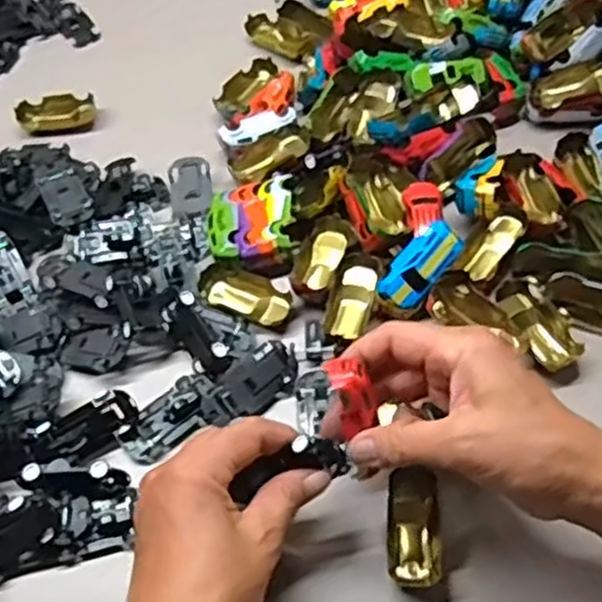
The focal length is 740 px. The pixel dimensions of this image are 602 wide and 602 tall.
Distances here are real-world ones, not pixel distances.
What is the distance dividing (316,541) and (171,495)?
125 millimetres

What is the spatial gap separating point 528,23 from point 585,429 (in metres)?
0.396

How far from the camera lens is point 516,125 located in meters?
0.593

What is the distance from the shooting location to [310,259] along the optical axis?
0.518 meters

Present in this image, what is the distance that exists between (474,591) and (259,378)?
17.3 cm

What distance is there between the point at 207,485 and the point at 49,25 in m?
0.522

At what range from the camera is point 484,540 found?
41.0cm

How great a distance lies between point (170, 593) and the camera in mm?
306

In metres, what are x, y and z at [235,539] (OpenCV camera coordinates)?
(-0.029, 0.105, 0.323)

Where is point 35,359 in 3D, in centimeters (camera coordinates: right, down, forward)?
(-17.4, 3.9, 48.0)

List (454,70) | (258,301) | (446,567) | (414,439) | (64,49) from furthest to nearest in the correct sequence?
(64,49), (454,70), (258,301), (446,567), (414,439)

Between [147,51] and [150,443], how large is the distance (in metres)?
0.385

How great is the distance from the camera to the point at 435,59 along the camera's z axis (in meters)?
0.590

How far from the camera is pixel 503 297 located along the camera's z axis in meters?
0.489

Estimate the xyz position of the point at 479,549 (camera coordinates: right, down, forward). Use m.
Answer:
(0.099, 0.138, 0.409)

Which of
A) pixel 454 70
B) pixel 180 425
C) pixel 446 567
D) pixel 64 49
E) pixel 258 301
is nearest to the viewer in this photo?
pixel 446 567

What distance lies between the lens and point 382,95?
1.928ft

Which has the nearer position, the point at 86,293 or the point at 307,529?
the point at 307,529

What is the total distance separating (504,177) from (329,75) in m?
0.168

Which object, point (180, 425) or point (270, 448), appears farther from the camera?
point (180, 425)

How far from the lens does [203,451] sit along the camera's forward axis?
1.111 feet

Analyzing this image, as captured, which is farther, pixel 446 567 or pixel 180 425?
pixel 180 425

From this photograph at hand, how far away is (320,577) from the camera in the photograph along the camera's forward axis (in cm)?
40.9
